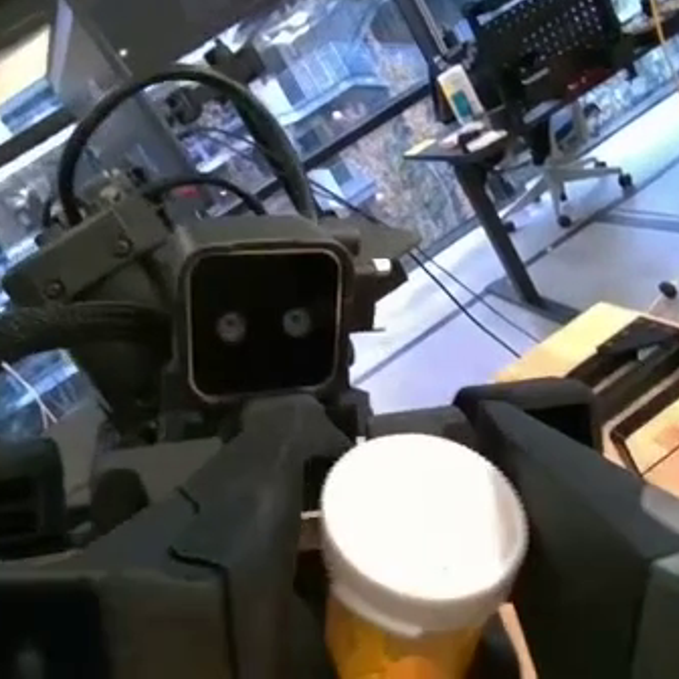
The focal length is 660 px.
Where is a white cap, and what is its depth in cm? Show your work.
Pixel: (425, 518)
Opposite edges: (322, 535), (526, 535)
Apparent span = 526 − 322 = 204 px
Actual span ≈ 2.5 cm
Depth = focal length × actual span / apparent span = 660 × 2.5 / 204 = 8.1 cm
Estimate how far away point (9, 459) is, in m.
0.14
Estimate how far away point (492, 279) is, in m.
3.11
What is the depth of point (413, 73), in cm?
354.7
